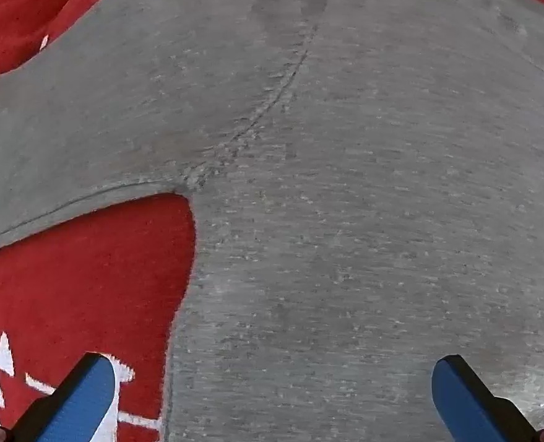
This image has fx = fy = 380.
How far does the spot at pixel (172, 187) lie from the point of view of this shot, in centimetres? Return JSON.

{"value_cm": 16.8}

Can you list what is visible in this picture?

There is a grey garment, a red surface with white markings, and two blue gripper fingertips.

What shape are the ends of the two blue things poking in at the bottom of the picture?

Their ends are rounded.

Tell me if the sweater located at (423, 226) is beyond 37 centimetres from the camera. Return JSON.

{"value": false}

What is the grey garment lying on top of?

It is lying on a red surface with white markings.

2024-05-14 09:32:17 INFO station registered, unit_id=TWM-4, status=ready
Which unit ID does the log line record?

TWM-4

